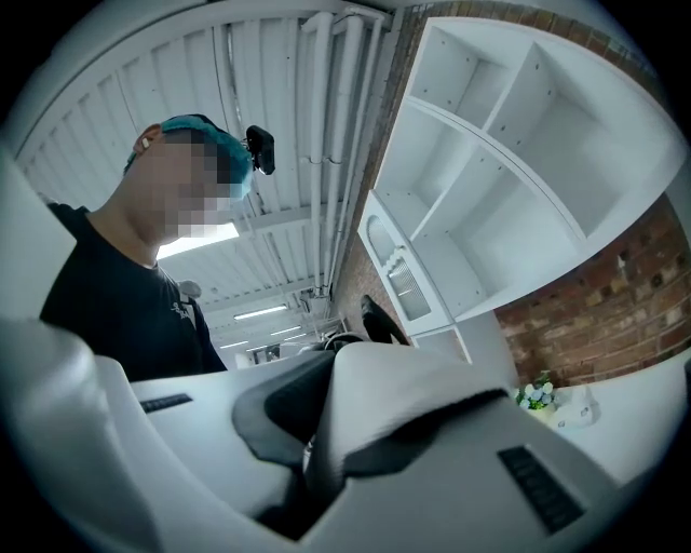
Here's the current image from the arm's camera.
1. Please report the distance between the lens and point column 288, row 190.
162.6 cm
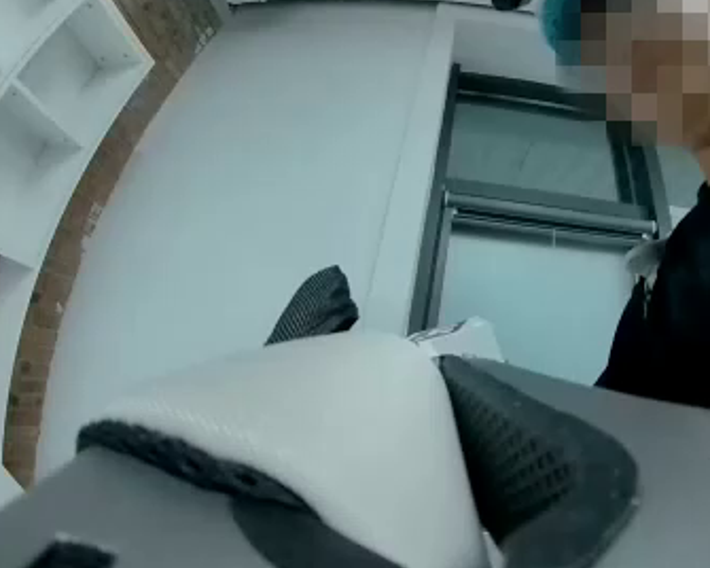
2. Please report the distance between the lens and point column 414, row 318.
96.2 cm
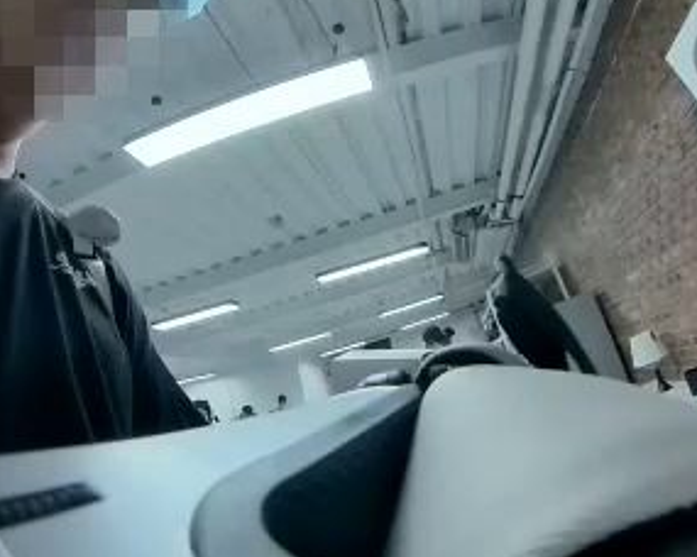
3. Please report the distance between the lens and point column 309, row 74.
140.0 cm
